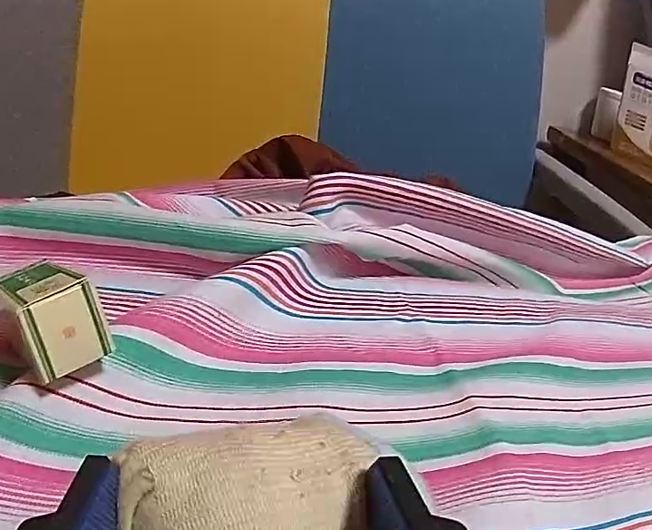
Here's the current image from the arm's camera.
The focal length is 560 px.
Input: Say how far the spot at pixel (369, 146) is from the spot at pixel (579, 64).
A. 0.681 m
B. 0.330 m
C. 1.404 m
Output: A
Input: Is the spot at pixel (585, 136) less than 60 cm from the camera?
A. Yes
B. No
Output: B
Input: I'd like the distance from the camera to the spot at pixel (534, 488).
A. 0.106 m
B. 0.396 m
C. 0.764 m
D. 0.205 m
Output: D
